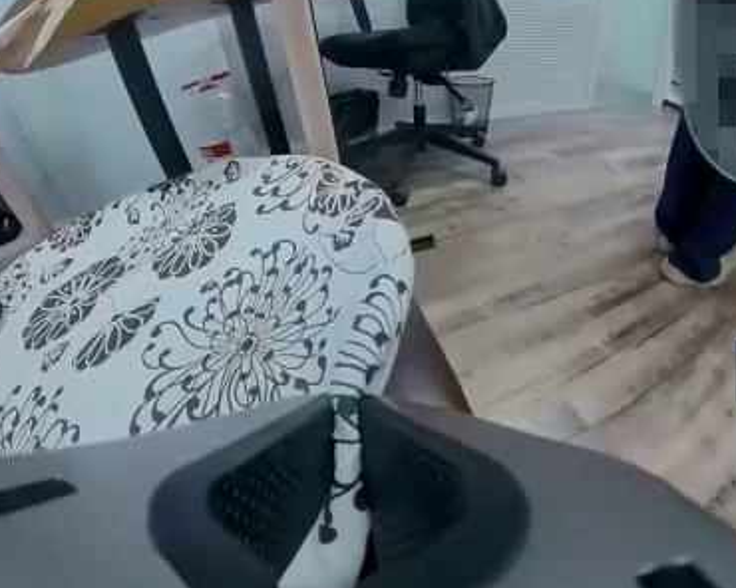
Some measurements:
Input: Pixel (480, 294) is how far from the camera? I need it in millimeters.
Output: 696 mm
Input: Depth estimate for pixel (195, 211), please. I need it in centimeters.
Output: 23.8 cm
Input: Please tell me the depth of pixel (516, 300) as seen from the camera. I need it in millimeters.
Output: 672 mm
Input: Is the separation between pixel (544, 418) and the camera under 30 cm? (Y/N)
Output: N
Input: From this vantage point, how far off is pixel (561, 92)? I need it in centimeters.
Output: 141.1 cm
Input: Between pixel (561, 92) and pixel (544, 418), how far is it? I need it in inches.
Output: 75.6 in
